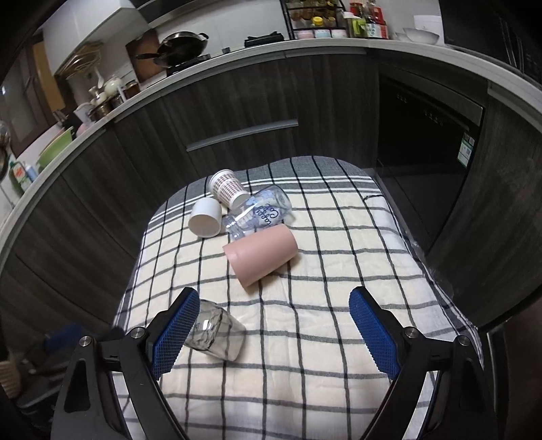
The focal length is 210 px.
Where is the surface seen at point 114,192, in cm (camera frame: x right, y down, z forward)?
(-87.0, -21.9, 87.9)

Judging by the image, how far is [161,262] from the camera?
1.364ft

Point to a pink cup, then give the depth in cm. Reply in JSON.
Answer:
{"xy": [261, 252], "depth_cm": 30.9}

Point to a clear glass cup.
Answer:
(216,333)

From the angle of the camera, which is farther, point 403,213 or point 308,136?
point 308,136

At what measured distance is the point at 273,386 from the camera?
227 millimetres

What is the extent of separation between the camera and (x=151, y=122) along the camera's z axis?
33.20 inches

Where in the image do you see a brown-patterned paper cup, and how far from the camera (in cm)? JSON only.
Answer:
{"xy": [227, 188], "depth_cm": 43.8}

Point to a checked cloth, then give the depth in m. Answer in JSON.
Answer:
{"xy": [305, 372], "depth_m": 0.233}

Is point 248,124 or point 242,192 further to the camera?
point 248,124

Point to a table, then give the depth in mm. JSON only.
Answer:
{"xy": [338, 338], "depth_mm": 255}

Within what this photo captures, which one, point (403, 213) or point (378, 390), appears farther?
point (403, 213)

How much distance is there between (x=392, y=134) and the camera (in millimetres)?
738

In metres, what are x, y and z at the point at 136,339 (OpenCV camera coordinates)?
(-0.057, 0.044, 0.064)

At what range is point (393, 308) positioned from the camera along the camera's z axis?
0.259 m

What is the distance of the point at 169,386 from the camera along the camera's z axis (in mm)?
236

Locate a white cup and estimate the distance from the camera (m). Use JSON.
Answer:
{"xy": [205, 222], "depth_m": 0.402}

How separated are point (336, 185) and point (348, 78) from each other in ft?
2.198

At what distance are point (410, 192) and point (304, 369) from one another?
2.590ft

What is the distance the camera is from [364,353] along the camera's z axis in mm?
230

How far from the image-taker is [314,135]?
0.951 meters

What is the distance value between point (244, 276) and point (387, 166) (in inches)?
36.71

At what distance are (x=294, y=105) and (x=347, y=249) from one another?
2.588 feet
